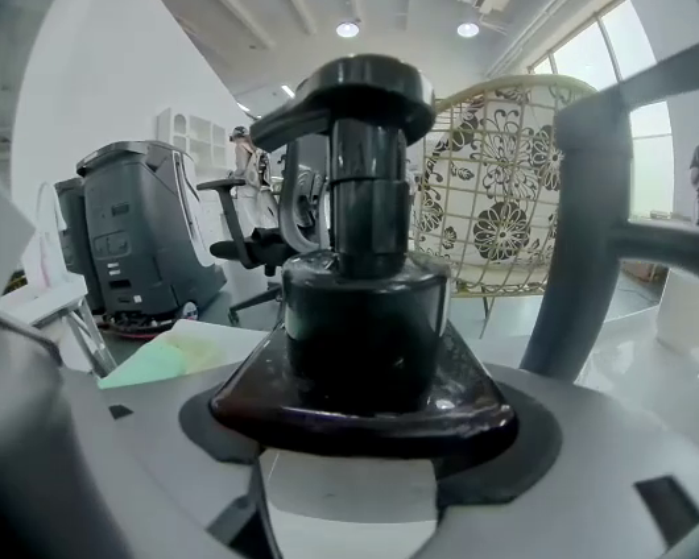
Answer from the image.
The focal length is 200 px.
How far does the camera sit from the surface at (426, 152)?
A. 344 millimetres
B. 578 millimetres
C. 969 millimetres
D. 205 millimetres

D

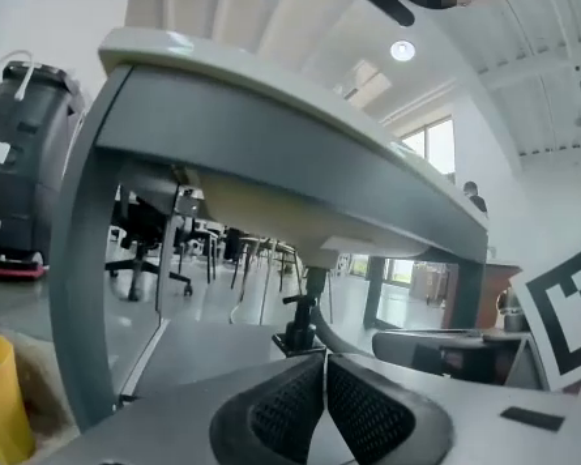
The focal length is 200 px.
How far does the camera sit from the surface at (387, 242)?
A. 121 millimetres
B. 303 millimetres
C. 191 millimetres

B

